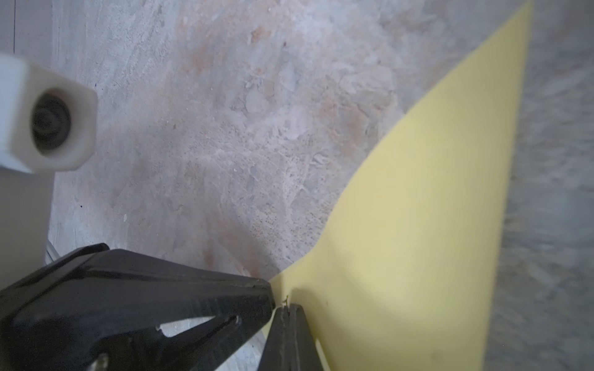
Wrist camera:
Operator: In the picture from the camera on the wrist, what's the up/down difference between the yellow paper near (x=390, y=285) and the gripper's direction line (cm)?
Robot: 2.8 cm up
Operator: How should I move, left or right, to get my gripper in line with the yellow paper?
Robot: right
